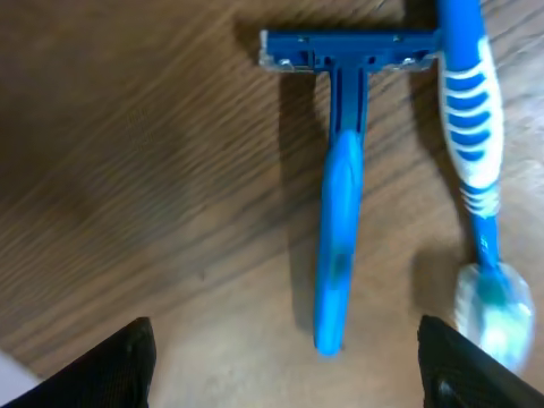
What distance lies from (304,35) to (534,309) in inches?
5.30

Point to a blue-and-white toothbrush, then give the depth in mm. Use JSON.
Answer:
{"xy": [472, 125], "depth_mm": 96}

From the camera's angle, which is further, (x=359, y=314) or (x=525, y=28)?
(x=359, y=314)

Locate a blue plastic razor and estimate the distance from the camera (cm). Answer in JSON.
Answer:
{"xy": [337, 227], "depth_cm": 11.0}

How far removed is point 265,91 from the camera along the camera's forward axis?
0.11m

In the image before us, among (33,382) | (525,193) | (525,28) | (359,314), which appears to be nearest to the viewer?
(525,28)

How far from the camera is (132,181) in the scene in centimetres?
12.7

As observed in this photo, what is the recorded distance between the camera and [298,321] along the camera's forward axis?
5.99 inches

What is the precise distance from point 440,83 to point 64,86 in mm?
110

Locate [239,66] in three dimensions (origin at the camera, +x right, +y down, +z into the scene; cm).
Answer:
(-0.9, -4.0, 10.6)

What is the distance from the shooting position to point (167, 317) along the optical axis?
15.6 cm

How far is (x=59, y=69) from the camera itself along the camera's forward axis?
0.11 metres

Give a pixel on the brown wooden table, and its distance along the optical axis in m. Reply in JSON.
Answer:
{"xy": [88, 147], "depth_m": 0.122}

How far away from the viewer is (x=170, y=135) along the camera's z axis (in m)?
0.12

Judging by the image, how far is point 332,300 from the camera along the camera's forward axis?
125mm

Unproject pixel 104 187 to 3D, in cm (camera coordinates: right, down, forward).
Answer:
(-5.8, -0.6, 12.8)

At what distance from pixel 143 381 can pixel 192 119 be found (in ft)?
0.24

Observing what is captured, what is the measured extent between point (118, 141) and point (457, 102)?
102 mm

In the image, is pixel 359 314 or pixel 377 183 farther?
pixel 359 314

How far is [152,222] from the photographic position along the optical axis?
5.28 inches
